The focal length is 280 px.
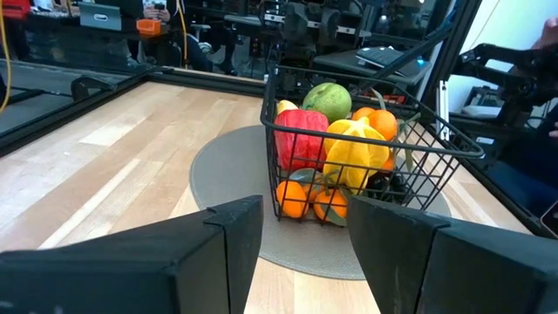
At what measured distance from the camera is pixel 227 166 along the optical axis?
42.3cm

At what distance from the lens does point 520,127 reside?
786 millimetres

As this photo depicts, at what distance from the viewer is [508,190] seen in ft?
1.643

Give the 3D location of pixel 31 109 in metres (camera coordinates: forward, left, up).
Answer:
(2.307, 2.063, 0.415)

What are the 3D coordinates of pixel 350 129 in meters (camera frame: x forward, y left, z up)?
(0.296, -0.072, 0.032)

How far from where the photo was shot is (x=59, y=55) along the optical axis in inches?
118.25

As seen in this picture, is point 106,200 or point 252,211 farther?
point 106,200

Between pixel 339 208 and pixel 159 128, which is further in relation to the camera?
pixel 159 128

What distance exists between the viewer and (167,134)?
1.599 ft

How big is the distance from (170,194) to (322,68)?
81.7 centimetres

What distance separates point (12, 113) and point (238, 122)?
2.558m

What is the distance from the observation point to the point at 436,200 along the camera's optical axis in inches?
17.09

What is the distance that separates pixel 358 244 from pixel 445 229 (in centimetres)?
4.4

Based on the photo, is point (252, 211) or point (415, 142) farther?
point (415, 142)

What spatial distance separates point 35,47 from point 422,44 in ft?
12.582

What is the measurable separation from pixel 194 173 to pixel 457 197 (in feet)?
1.351

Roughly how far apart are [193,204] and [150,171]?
0.315 feet

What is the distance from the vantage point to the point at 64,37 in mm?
2925

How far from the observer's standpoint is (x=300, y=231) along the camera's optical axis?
0.326 m

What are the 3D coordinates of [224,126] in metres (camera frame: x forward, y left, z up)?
(0.556, 0.112, 0.066)

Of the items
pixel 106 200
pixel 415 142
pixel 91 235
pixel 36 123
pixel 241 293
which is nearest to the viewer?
pixel 241 293

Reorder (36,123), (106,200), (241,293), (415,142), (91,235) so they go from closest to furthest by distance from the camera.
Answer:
1. (241,293)
2. (91,235)
3. (106,200)
4. (36,123)
5. (415,142)

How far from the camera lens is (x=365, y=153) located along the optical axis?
0.289m
